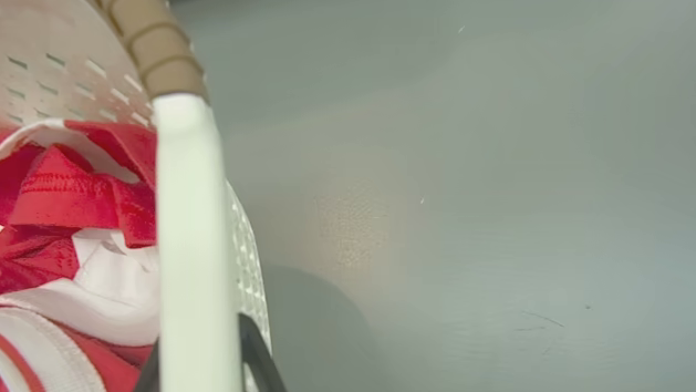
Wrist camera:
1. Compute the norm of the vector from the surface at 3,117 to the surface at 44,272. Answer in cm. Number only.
6.2
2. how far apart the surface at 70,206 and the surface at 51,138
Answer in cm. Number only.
2.6
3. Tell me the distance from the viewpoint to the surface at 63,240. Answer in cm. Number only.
19.8
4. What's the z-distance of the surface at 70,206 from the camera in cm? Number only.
18.9
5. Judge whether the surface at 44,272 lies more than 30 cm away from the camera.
nope
